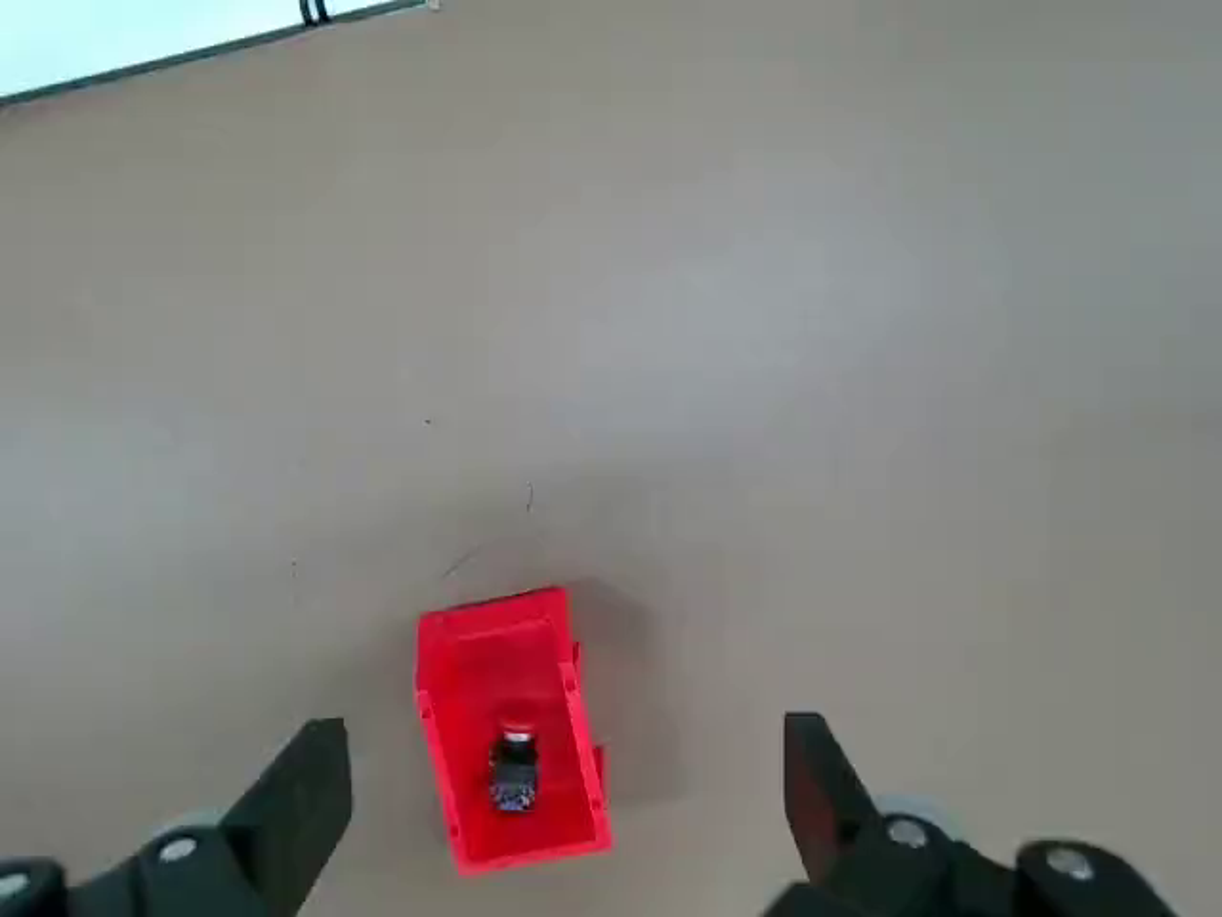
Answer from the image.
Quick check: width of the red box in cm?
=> 11.2
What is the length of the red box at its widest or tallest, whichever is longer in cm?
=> 18.6
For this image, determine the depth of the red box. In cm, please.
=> 57.6
